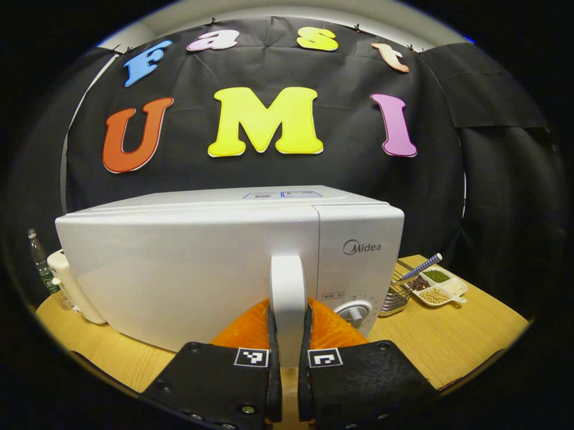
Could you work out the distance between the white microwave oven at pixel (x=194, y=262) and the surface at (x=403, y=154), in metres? About 0.687 metres
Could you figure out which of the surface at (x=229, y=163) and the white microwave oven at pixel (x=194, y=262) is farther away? The surface at (x=229, y=163)
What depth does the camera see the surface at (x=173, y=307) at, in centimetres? About 13.0 centimetres
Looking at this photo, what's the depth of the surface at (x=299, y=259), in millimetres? About 120 millimetres
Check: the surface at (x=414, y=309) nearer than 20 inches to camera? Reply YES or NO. YES
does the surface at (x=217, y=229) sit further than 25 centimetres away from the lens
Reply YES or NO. NO
